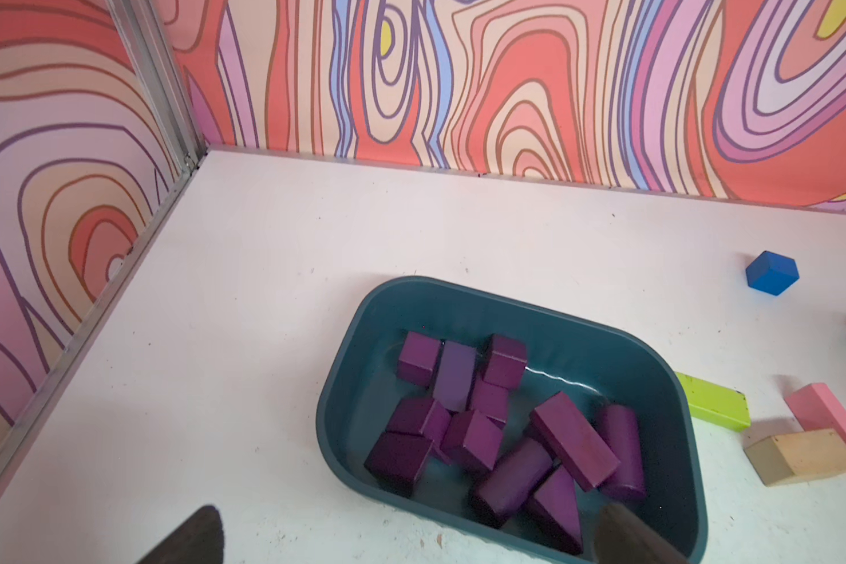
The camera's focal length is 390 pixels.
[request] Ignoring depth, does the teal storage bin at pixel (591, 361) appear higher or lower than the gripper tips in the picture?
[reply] The teal storage bin at pixel (591, 361) is higher in the picture.
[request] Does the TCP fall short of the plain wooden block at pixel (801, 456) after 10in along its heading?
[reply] No.
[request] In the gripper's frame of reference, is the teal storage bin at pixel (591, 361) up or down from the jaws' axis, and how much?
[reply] The up/down offset of the teal storage bin at pixel (591, 361) from the tool axis, in the gripper's own frame, is 3.7in down.
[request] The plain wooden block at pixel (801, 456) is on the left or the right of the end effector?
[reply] Relative to my fingers, the plain wooden block at pixel (801, 456) is on my right.
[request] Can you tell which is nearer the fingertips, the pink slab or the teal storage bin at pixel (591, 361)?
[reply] Of the teal storage bin and the pink slab, the fingertips are closer to the teal storage bin.
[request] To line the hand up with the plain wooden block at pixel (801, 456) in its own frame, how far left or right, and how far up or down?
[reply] In the tool frame, pointing the fingers straight at the plain wooden block at pixel (801, 456) calls for a shift of 11.7in right and 5.3in down.
